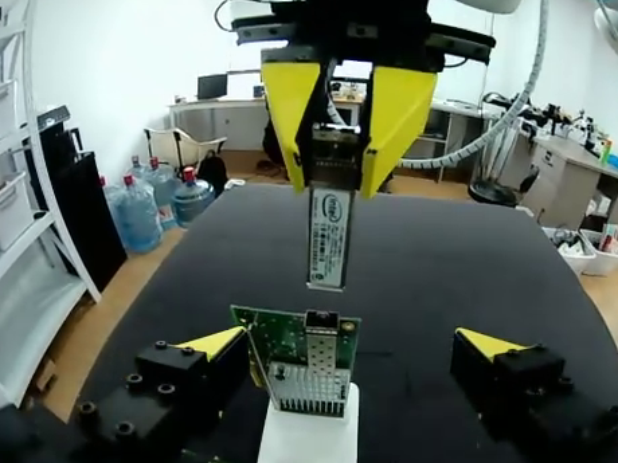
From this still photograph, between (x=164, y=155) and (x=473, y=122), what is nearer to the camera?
(x=164, y=155)

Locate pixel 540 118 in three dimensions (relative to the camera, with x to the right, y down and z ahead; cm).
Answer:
(157.7, -80.2, 135.4)

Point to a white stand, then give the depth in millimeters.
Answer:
(301,458), 176 millimeters

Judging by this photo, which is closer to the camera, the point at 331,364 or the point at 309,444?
the point at 331,364

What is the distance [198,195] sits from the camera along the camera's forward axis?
1.452 metres

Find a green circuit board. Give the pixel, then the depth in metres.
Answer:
[262,334], 0.144 metres

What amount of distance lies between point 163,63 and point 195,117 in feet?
2.659

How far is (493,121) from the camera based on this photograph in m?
1.921

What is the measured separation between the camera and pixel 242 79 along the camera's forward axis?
2.662 m

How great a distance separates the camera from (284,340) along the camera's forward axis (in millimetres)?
145

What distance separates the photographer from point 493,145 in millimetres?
2015

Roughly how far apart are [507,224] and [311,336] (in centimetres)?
51.4

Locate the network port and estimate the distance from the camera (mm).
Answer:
(323, 338), 138 mm

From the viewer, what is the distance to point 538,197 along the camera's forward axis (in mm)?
1445

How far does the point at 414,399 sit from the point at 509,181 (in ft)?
7.558

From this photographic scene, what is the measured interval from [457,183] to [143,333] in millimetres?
2885

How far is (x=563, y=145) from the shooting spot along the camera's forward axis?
1378 millimetres

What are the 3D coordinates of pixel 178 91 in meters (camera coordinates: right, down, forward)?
(-1.323, -1.332, 2.307)

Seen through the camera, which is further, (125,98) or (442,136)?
(442,136)

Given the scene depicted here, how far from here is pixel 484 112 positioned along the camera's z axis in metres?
1.942
